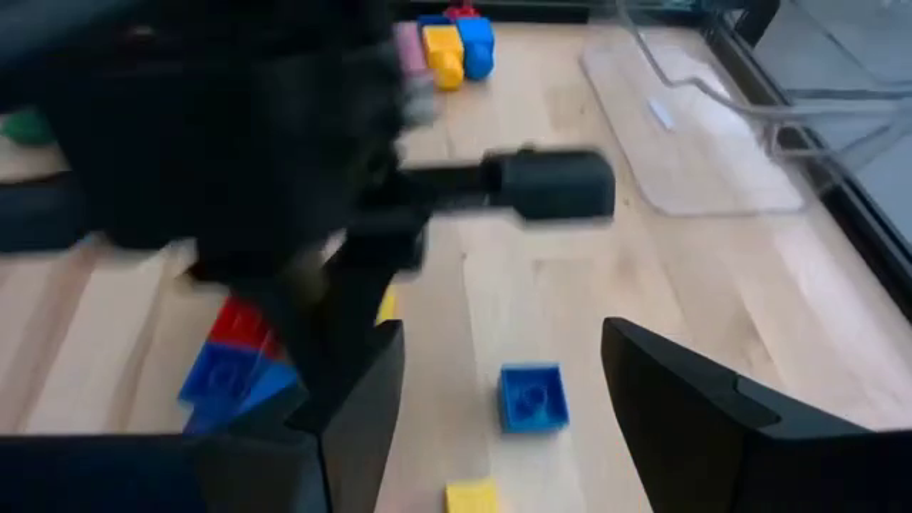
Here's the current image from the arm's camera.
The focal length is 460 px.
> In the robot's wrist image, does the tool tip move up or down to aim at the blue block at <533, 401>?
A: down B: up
A
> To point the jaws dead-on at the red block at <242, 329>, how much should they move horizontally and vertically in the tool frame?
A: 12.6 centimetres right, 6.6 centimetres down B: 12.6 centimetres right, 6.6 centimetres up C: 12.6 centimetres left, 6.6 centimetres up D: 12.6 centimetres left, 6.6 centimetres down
D
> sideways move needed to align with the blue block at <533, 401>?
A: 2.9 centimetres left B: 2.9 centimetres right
B
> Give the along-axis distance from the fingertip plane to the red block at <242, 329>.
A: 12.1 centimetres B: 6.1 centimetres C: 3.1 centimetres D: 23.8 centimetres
A
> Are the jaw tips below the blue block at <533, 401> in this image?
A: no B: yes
A
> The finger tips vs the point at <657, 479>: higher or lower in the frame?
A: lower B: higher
B
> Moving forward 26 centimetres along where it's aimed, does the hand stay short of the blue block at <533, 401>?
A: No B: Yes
A
